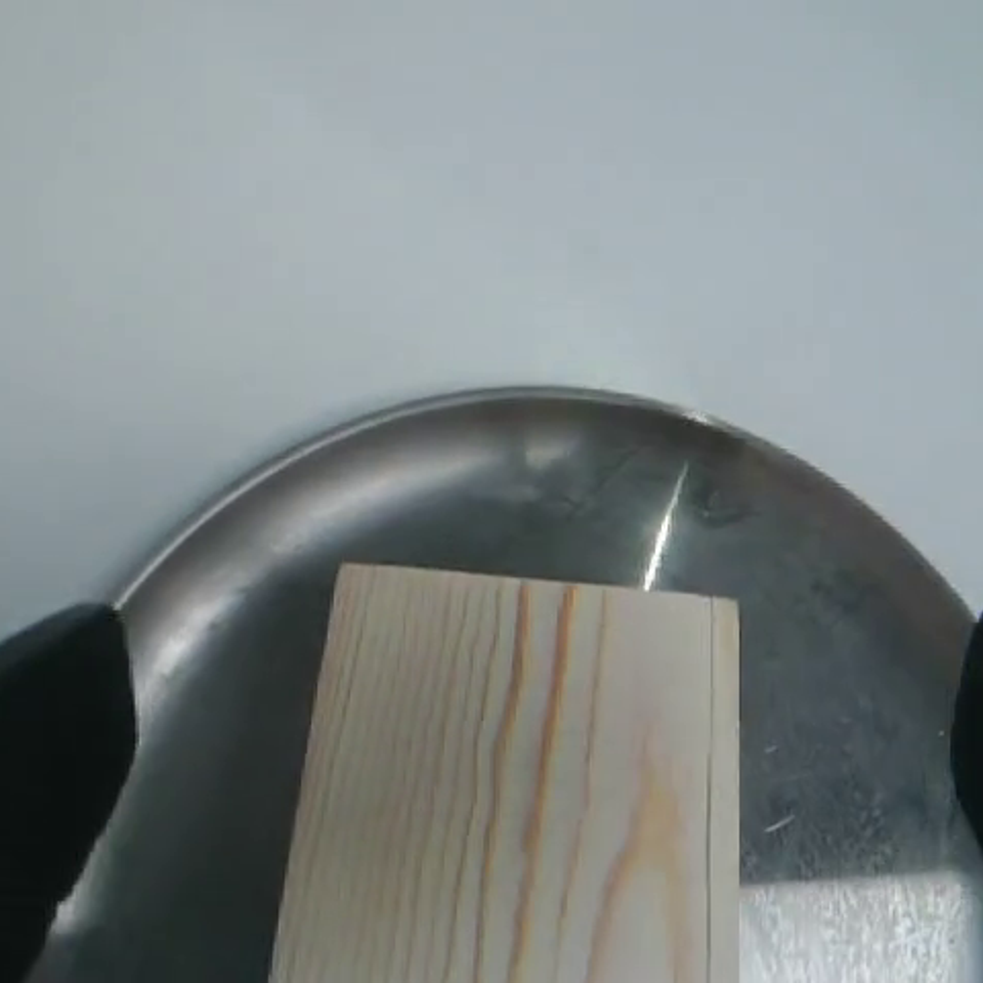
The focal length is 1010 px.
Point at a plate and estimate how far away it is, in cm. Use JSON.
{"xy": [494, 443], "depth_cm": 29.0}
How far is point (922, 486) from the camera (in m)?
0.300
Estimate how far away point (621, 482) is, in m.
0.289
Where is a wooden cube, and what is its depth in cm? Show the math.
Location: (527, 678)
Edge pixels: (306, 774), (738, 774)
Size in the image = 738 - 306 = 432 px
Actual size ≈ 7.6 cm
Distance from the camera = focal length × actual size / size in the image = 1010 × 7.6 / 432 = 17.8 cm
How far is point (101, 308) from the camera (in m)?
0.299
